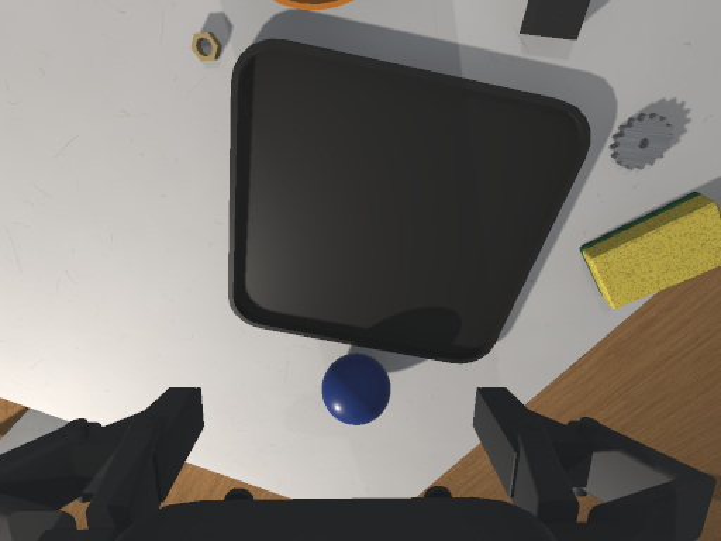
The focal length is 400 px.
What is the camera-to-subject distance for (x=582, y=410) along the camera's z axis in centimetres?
146.1

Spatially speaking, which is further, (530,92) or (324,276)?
(324,276)

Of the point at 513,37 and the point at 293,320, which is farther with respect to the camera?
the point at 293,320

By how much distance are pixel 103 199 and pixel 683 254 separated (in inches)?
18.27

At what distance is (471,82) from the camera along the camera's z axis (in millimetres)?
264

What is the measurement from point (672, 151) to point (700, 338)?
4.316 feet

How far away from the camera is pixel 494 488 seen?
5.721 feet

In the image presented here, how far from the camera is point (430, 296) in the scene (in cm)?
36.7

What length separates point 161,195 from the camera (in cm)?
33.3

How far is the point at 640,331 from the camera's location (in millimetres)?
1261

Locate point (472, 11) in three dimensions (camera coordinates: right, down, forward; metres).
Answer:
(0.071, -0.163, 0.255)

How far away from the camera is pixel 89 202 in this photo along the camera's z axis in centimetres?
34.1

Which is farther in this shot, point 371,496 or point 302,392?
point 371,496

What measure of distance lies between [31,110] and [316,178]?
0.22m

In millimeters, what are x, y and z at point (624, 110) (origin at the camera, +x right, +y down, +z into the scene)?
(182, -110, 279)

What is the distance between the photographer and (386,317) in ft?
1.25

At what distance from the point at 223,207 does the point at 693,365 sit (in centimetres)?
159.5
